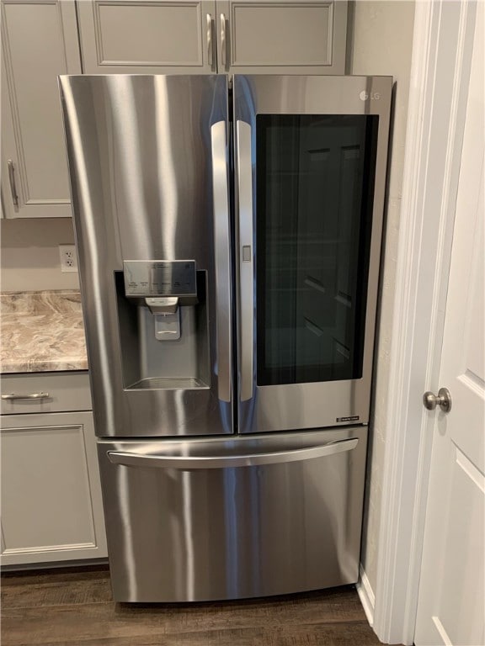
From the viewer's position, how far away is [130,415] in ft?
5.34

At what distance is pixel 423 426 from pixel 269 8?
144 centimetres

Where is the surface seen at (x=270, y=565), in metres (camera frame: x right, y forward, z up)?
(0.10, 1.81, -0.86)

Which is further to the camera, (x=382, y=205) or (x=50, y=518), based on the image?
(x=50, y=518)

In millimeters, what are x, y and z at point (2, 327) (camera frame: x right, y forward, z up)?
(-967, 2064, -19)

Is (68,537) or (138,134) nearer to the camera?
(138,134)

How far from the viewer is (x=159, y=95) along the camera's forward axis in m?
1.36

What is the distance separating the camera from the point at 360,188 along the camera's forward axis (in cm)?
152

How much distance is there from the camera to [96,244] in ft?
4.83

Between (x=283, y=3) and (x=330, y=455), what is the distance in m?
1.53

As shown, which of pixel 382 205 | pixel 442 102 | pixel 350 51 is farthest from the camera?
pixel 350 51

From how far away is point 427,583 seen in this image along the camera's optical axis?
1.60 meters

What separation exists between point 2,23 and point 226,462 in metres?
1.62

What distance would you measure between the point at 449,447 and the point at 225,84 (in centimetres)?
116

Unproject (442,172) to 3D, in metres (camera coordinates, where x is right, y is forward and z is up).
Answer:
(0.52, 1.32, 0.39)

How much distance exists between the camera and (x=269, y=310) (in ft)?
5.16

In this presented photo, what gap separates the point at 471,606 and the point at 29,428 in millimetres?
1469

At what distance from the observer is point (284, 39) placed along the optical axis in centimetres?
176

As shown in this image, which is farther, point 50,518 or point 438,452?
point 50,518

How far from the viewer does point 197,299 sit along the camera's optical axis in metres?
1.57

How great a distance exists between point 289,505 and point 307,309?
0.69 metres

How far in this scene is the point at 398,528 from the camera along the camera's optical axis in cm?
160

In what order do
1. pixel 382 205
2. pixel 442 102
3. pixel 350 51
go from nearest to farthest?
1. pixel 442 102
2. pixel 382 205
3. pixel 350 51
